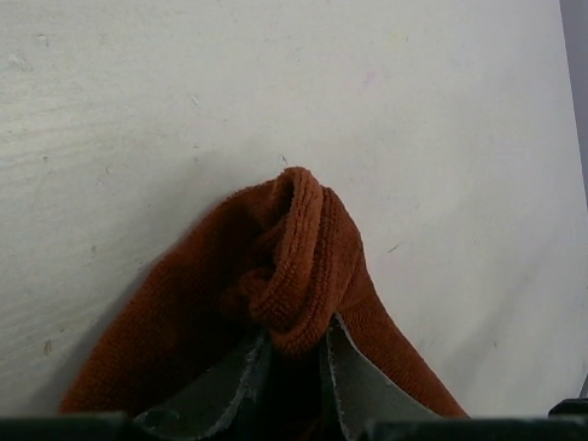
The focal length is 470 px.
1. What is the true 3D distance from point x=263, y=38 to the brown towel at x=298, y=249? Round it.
I get 10 cm.
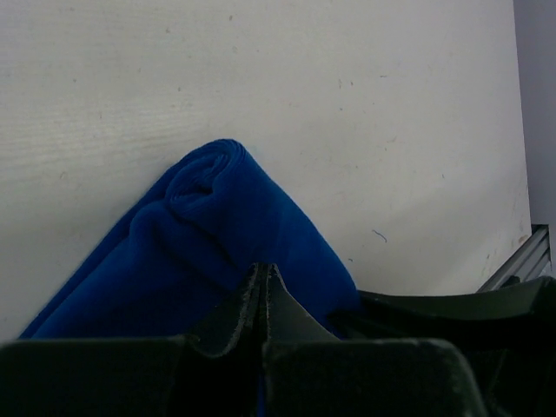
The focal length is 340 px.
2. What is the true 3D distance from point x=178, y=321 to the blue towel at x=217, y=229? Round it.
I get 5 cm.
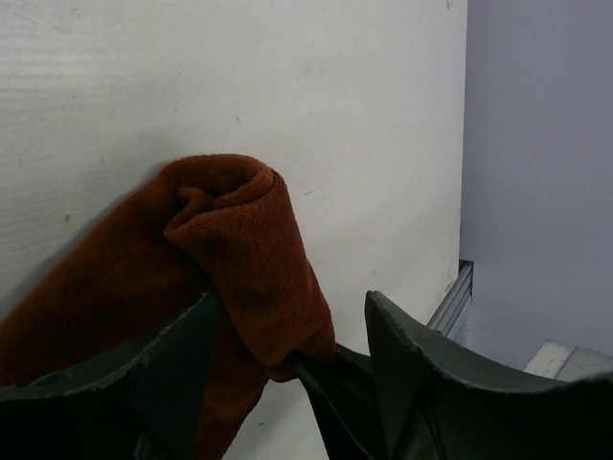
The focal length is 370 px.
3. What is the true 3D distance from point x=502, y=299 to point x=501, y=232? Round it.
I get 14 cm.
